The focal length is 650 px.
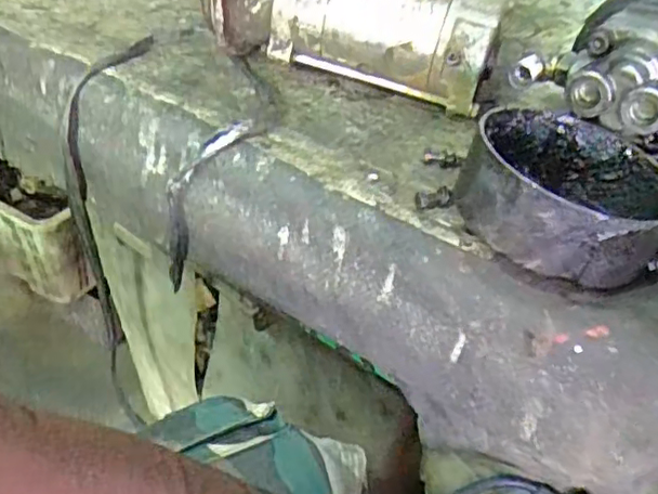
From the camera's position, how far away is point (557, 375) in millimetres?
342

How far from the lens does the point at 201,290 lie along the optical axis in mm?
627

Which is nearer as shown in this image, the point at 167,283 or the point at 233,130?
the point at 233,130

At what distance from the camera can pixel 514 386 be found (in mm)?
356

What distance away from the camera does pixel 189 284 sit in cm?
61.0

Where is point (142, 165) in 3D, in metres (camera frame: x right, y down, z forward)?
(-0.137, -0.060, 0.481)

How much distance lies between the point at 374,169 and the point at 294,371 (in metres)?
0.217

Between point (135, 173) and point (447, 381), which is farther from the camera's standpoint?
point (135, 173)

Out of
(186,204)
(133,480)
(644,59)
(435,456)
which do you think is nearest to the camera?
(133,480)

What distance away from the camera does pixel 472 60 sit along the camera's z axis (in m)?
0.447

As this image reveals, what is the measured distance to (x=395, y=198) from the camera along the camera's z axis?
0.398 metres

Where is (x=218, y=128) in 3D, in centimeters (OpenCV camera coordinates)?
(-7.6, -8.1, 44.7)

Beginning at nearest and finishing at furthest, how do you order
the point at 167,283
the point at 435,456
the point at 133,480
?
the point at 133,480 → the point at 435,456 → the point at 167,283

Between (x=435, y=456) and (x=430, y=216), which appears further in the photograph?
(x=435, y=456)

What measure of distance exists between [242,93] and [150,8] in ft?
0.626

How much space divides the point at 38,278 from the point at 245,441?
615 mm

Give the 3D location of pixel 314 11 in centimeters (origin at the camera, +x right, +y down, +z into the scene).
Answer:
(-1.0, -17.0, 46.9)

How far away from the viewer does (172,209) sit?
476 millimetres

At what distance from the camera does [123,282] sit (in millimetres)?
683

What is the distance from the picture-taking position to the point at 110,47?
0.552 meters

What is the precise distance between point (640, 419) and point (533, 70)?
21.9 cm

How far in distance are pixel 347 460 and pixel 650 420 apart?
191mm

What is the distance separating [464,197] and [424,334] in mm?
88
